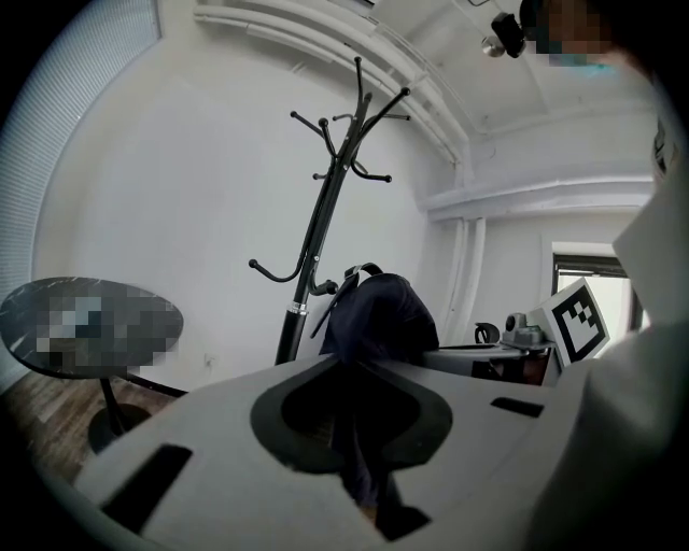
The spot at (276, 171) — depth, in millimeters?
About 862 mm

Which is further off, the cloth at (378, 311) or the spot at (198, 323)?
The spot at (198, 323)

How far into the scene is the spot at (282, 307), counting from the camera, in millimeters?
About 955 mm

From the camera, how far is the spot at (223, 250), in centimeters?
About 77.1 cm

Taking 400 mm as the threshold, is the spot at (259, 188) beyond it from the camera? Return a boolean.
True

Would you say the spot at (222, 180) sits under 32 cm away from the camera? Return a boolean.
False

